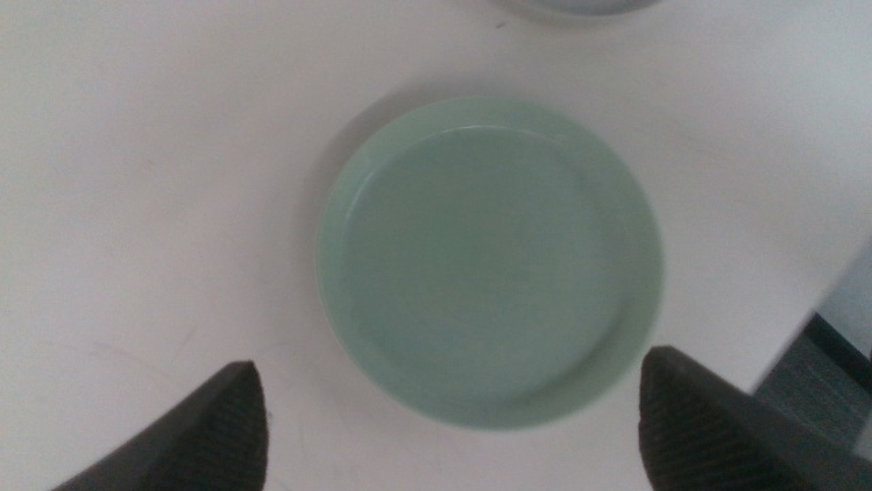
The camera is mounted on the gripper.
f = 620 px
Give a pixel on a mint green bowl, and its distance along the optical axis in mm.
x=492, y=259, 358 mm
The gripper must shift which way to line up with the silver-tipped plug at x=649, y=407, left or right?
I don't see a silver-tipped plug.
